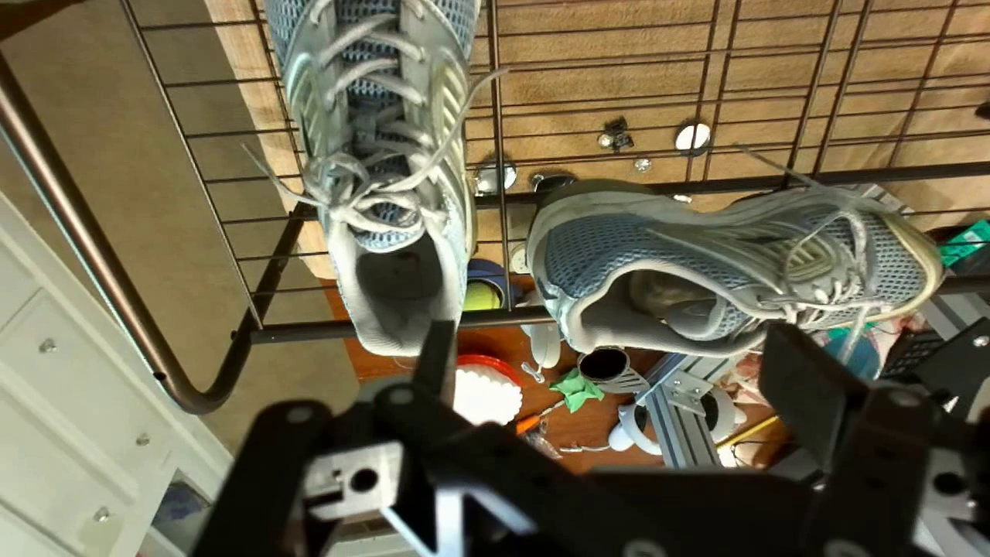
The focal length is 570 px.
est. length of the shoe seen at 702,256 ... 253 millimetres
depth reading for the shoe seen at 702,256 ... 307 millimetres
